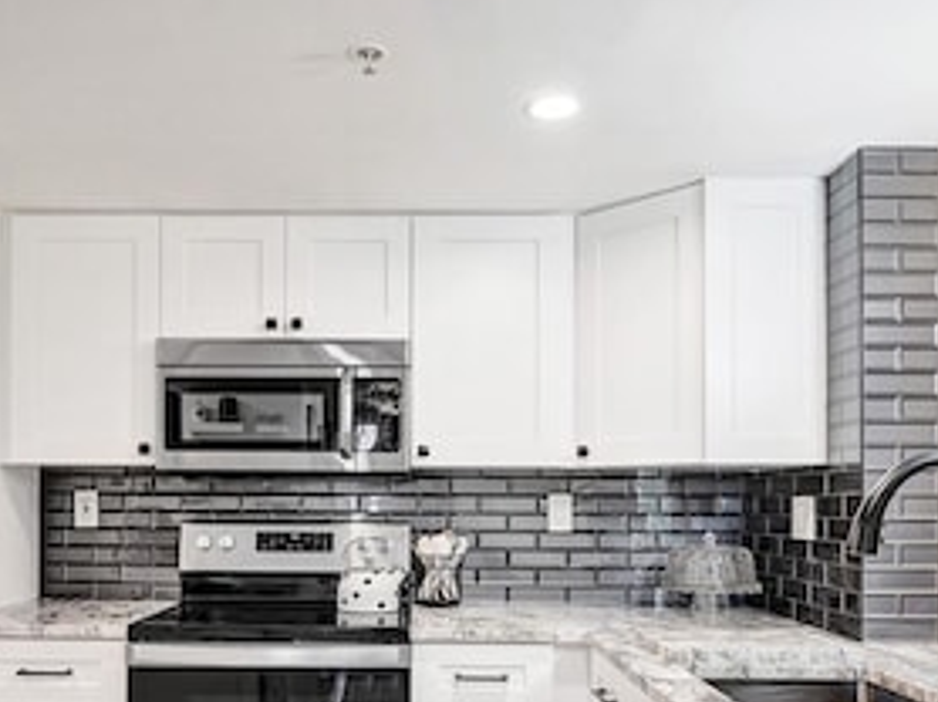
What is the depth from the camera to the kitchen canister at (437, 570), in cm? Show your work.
Opposite edges: (442, 524), (442, 607)
Real span parallel to the image plane ≈ 27.5 cm
Span in pixels = 607 - 524 = 83 px
Focal length ≈ 1010 px
Depth = focal length * real span / span in pixels = 1010 * 27.5 / 83 = 334.6 cm
